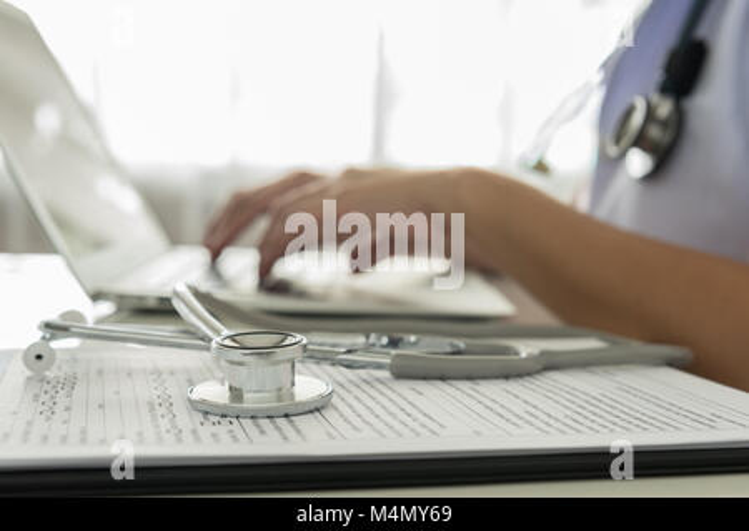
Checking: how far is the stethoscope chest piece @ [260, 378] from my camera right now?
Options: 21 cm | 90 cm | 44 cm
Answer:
44 cm
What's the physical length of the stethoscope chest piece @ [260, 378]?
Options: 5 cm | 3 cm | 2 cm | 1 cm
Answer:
5 cm
